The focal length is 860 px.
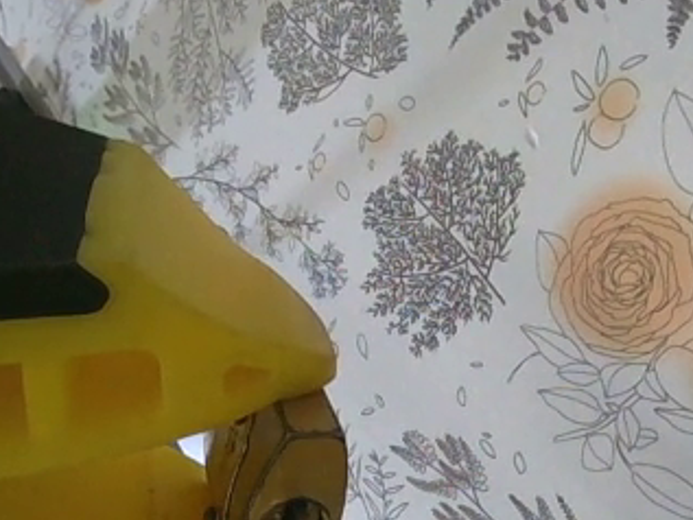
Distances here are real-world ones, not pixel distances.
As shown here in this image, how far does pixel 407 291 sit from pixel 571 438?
0.219 feet

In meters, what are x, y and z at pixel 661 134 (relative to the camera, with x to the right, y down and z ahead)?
(0.074, -0.029, 0.204)

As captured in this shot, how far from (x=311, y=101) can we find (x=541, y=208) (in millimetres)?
102

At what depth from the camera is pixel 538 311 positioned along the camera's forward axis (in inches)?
8.63

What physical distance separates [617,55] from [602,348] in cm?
7.2

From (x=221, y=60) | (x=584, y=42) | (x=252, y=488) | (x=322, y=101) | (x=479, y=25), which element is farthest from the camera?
(x=221, y=60)

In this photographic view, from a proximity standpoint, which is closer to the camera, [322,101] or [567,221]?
[567,221]

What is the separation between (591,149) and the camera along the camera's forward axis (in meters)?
0.216

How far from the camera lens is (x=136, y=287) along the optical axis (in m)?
0.084

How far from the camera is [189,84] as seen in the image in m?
0.350

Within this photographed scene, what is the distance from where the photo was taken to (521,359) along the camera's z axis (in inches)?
8.69

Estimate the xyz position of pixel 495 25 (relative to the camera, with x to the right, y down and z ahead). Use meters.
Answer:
(0.041, -0.065, 0.243)

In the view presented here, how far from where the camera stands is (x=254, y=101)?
317 mm

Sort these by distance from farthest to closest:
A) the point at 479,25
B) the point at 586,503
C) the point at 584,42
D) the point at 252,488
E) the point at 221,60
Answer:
the point at 221,60, the point at 479,25, the point at 584,42, the point at 586,503, the point at 252,488

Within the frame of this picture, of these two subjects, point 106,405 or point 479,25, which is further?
point 479,25

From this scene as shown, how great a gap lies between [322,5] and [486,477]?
16.9 centimetres

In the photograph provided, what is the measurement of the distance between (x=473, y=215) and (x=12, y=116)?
0.152 meters

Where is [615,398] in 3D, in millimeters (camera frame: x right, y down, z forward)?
(63, 33, 201)

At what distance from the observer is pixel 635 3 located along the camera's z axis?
0.701 feet

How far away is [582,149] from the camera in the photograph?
218 mm

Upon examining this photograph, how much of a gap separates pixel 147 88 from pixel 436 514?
231 mm

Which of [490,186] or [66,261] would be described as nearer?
[66,261]

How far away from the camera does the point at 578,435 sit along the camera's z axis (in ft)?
0.677
